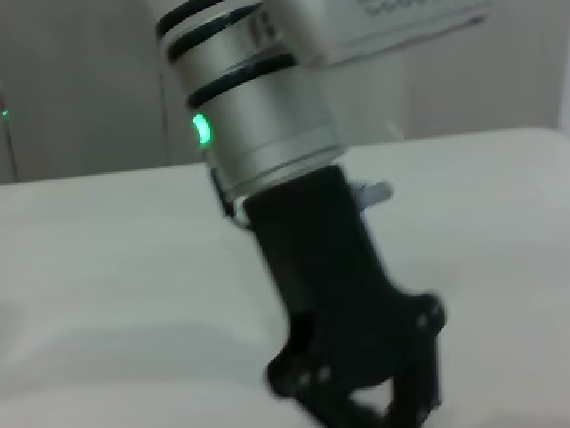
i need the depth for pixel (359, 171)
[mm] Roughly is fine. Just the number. 795
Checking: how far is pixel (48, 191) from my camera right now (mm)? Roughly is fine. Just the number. 773
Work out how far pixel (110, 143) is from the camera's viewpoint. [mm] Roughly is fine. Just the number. 2054
